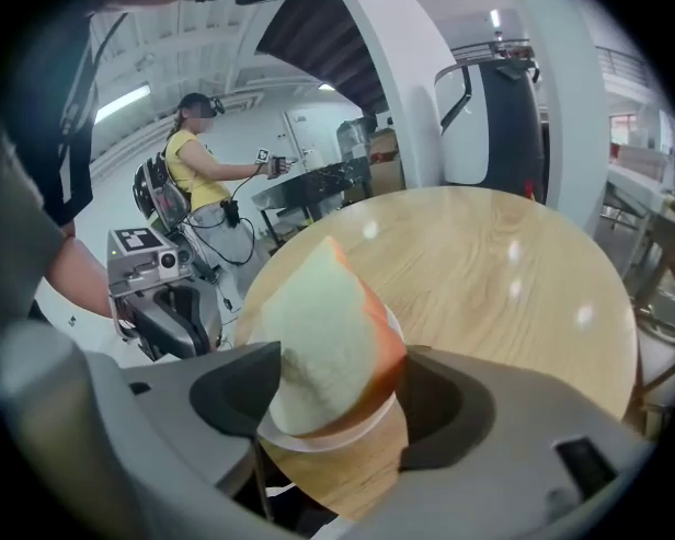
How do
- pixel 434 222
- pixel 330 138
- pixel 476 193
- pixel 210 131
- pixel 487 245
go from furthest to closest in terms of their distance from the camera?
pixel 330 138 > pixel 210 131 > pixel 476 193 > pixel 434 222 > pixel 487 245

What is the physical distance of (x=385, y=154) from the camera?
1264 millimetres

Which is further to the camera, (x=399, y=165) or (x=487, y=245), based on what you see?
(x=399, y=165)

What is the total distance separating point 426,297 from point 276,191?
955 millimetres

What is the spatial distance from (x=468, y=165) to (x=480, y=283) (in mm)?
1097

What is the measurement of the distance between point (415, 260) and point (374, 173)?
1041 millimetres

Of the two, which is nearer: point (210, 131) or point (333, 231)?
point (333, 231)

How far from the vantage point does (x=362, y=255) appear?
0.235 m

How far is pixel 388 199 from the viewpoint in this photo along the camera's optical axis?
0.399m

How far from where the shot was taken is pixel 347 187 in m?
0.808

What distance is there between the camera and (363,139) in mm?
1691

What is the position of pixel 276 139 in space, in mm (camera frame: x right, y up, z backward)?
(-1126, 2415, -2509)

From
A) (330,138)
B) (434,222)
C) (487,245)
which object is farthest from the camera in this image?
(330,138)

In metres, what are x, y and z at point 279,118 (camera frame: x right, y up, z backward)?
(-1.080, 2.841, -2.383)

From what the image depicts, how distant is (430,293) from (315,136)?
13.051 ft

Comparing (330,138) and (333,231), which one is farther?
(330,138)

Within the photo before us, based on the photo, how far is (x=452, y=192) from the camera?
0.331 meters

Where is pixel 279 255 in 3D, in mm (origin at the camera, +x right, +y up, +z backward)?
(-121, 30, -340)

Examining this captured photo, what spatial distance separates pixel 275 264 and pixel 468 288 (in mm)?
303

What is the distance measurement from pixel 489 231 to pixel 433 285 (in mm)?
139

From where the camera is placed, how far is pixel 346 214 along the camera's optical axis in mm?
397

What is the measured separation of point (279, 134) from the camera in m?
2.505

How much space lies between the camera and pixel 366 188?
3.061ft
